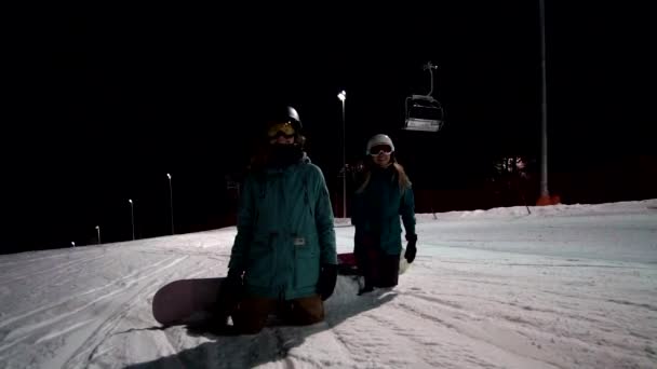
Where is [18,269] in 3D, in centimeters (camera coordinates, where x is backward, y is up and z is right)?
(-793, -176, -643)

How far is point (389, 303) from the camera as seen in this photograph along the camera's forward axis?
363 cm

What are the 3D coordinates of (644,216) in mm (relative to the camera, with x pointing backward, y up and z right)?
(-9969, -833, 8255)

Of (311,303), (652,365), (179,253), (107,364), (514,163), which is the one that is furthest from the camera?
(514,163)

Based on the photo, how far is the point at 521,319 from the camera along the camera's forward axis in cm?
294

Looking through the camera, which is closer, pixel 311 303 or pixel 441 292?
pixel 311 303

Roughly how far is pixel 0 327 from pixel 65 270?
4.21m

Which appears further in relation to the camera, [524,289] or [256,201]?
[524,289]

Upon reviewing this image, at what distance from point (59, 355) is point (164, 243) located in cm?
1051

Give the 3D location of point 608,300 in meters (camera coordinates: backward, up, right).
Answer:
(-3.32, -1.01, 2.44)

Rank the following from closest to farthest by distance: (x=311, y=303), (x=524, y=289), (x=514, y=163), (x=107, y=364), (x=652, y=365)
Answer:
1. (x=652, y=365)
2. (x=107, y=364)
3. (x=311, y=303)
4. (x=524, y=289)
5. (x=514, y=163)

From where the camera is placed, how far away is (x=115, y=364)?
2.50m

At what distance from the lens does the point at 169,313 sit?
3271mm

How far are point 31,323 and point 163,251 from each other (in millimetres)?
6151

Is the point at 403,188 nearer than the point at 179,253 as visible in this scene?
Yes

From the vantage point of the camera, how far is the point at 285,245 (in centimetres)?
288

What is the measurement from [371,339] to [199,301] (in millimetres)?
1617

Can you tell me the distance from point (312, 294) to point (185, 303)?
121cm

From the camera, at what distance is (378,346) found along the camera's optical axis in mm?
2582

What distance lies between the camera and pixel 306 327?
9.94 ft

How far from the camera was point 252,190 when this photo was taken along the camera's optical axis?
305 centimetres

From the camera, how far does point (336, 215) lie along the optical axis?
2828cm

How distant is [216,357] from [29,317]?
257 cm
